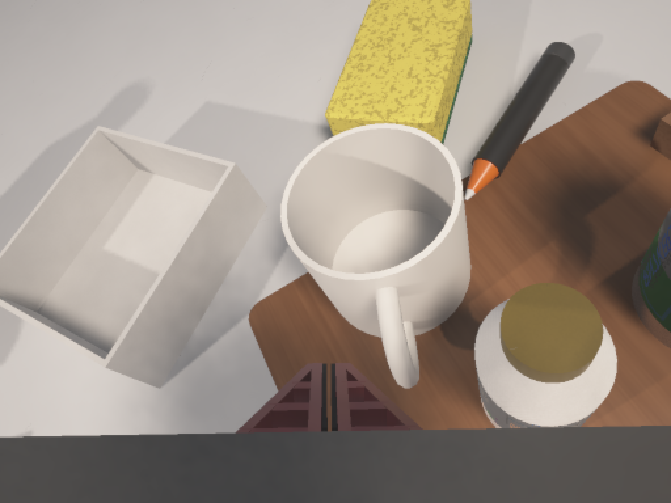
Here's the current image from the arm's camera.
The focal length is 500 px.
[INFO] gripper-frame in-plane fingertip move to the marker at (519, 117): right 4.5 in, up 2.3 in
[INFO] jaw tip to the tray at (125, 248) distance: 10.6 in
[INFO] the sponge at (404, 66) relative offset (hand frame): right 1.9 in, up 3.5 in, forward 8.5 in
[INFO] forward gap from the fingertips along the gripper's pointing direction to the bottle at (544, 359): 0.6 in
[INFO] pixel (569, 191) alignment move from the gripper axis: right 5.5 in, up 0.7 in
[INFO] the mug at (379, 225) left/right from fingers: right 1.3 in
[INFO] measured fingertip distance to pixel (627, 333): 7.0 in
